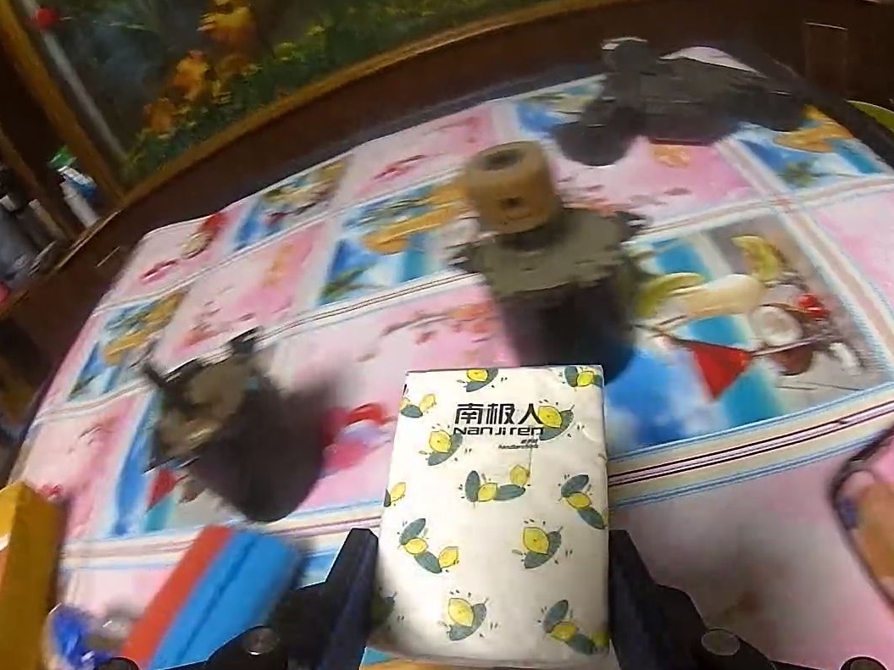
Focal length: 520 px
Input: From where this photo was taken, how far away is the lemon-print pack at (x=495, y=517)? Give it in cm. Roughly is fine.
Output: Depth: 11 centimeters.
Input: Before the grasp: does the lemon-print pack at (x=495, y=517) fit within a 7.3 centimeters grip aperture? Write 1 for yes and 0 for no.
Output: 1
